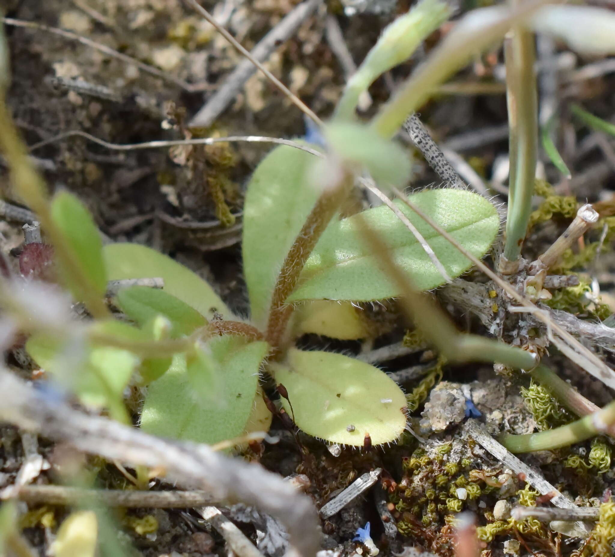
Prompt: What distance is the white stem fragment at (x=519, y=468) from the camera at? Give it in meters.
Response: Looks like 0.072 m.

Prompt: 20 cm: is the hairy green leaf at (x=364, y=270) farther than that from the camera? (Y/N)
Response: N

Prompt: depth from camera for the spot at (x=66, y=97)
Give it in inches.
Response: It's 3.6 in away.

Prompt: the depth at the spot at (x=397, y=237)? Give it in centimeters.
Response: About 7.7 cm.

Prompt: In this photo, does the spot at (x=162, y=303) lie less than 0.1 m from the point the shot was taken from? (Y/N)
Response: Y

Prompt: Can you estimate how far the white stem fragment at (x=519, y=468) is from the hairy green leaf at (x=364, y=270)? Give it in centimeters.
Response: About 2.0 cm apart.

